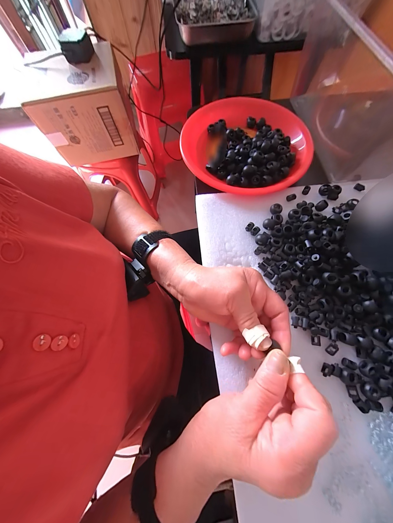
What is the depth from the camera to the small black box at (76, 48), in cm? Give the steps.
Opposite edges: (76, 28), (76, 65)
Real size parallel to the image plane ≈ 11.2 cm
Size in pixels = 65 - 28 = 37 px
Focal length ≈ 180 px
Distance from the camera = focal length × real size / size in pixels = 180 × 11.2 / 37 = 54.5 cm
